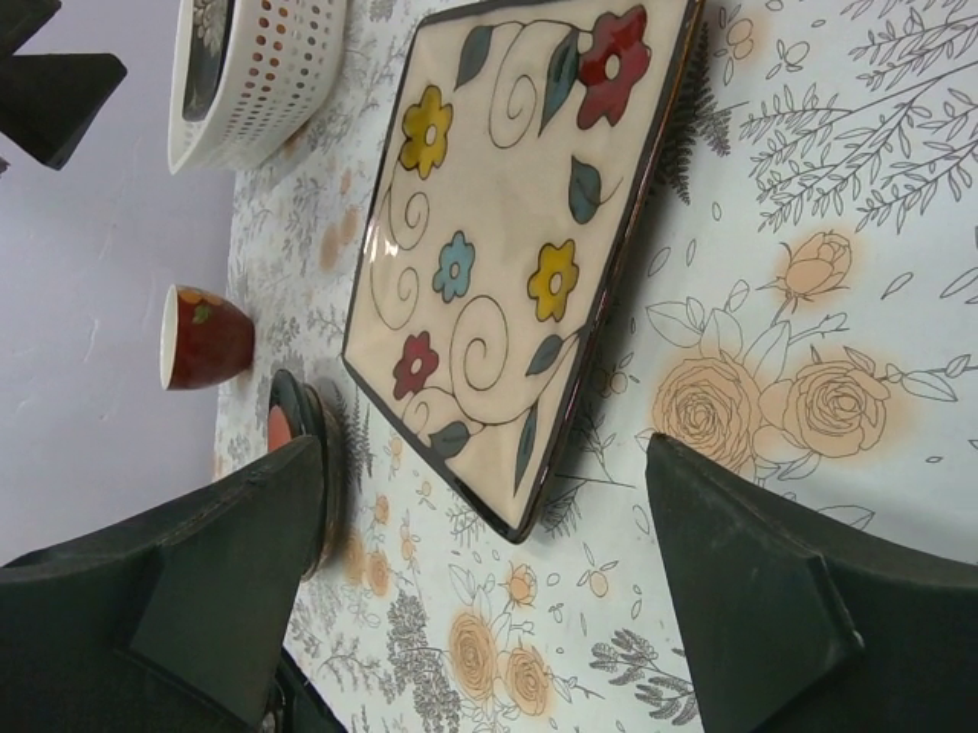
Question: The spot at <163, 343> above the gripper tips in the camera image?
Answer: Yes

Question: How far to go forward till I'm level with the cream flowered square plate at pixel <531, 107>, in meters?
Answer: 0.174m

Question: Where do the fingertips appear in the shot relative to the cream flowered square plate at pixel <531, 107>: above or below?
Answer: Below

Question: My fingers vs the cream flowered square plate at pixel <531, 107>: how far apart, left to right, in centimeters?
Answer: Right by 1.9cm

